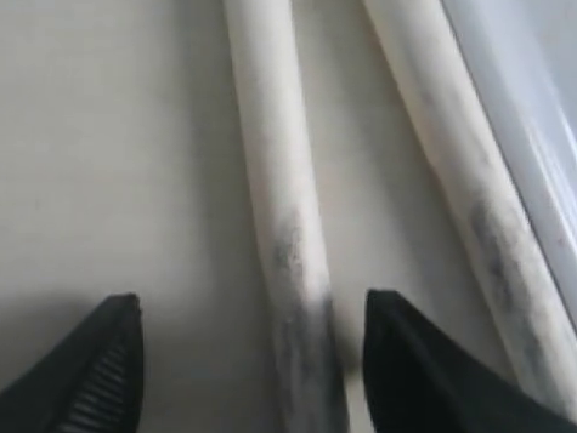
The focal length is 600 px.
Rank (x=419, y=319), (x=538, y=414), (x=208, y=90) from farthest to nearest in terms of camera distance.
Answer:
(x=208, y=90)
(x=419, y=319)
(x=538, y=414)

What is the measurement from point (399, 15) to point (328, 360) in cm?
7.5

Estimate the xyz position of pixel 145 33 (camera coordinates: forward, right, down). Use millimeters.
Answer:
(123, -30, -39)

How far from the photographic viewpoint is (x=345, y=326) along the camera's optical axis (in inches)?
5.13

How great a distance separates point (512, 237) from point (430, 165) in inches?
0.86

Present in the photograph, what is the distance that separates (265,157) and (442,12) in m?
0.050

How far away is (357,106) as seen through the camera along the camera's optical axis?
12.9 centimetres

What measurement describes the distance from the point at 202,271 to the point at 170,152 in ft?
0.085

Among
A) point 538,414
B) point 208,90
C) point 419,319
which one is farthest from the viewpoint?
point 208,90

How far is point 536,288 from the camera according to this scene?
129 mm

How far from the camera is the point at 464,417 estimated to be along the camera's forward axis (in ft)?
0.254

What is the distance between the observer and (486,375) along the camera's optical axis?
89mm

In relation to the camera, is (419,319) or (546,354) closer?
(419,319)

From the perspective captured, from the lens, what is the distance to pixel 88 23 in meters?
0.121

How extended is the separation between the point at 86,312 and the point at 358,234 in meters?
0.059

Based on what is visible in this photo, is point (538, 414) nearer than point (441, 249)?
Yes

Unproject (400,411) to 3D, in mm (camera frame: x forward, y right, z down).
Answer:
(100, 18, 31)

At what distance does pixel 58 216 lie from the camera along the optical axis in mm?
122

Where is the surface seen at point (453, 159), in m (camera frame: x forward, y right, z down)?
(0.131, 0.035, -0.012)

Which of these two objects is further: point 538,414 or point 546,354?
point 546,354

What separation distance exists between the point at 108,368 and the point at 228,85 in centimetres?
6.2

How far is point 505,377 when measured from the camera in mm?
134

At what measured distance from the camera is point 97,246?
12.3 centimetres
